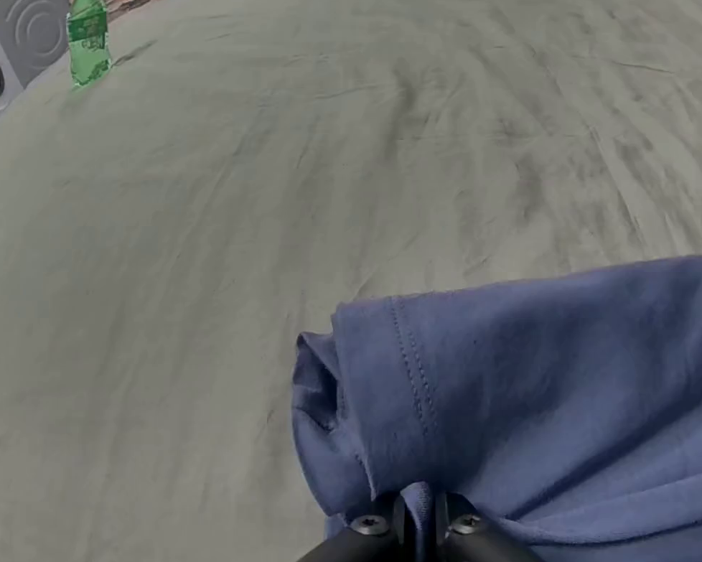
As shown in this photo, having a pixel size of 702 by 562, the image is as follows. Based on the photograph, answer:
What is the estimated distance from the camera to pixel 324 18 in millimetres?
386

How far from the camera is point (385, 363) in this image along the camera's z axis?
0.350 feet

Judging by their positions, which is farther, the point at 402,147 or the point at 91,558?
the point at 402,147

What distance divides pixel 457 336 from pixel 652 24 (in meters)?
0.515

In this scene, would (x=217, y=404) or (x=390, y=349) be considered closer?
(x=390, y=349)

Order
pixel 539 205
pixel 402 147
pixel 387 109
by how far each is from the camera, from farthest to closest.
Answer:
1. pixel 387 109
2. pixel 402 147
3. pixel 539 205

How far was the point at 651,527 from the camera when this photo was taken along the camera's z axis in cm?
8.2

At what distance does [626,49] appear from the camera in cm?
27.9

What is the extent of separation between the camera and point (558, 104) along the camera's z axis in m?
0.220

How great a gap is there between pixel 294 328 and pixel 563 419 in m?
0.098

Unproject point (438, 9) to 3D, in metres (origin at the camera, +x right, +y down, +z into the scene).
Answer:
(0.079, -0.285, 0.362)

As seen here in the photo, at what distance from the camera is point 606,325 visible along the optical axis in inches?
4.12

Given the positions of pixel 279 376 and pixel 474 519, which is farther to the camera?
pixel 279 376

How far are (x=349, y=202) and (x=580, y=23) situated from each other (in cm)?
35.2

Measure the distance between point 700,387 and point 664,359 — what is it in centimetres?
2.1

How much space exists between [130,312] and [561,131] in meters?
0.240

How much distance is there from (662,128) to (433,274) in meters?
0.196

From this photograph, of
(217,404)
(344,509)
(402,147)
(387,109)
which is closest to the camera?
(344,509)

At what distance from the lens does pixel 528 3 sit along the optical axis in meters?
0.369

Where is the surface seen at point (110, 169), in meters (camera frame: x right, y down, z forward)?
(-0.175, -0.082, 0.261)

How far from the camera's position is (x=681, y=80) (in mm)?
240

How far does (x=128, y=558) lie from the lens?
10.6 centimetres

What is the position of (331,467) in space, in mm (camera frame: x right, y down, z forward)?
(-7, 52, 107)
